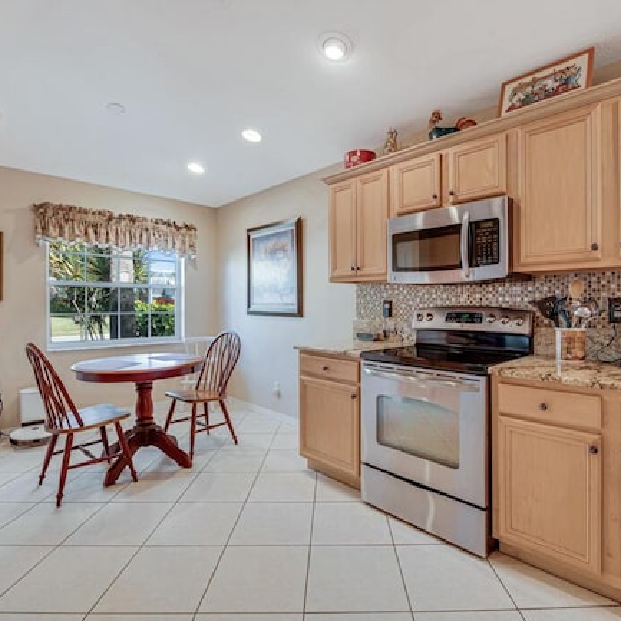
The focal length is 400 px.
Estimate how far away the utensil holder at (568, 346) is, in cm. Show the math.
Edges: (555, 344), (586, 344)
True size ≈ 15.3 cm
Size in pixels = 586 - 555 = 31 px
Distance = focal length × true size / size in pixels = 400 × 15.3 / 31 = 197.4 cm
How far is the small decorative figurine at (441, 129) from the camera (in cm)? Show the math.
Edges: (428, 129), (459, 129)
True size ≈ 19.2 cm
Size in pixels = 459 - 428 = 31 px
Distance = focal length × true size / size in pixels = 400 × 19.2 / 31 = 247.7 cm
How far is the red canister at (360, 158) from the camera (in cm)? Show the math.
Edges: (344, 163), (375, 152)
True size ≈ 23.7 cm
Size in pixels = √((375 - 344)² + (163 - 152)²) = 33 px
Distance = focal length × true size / size in pixels = 400 × 23.7 / 33 = 287.3 cm
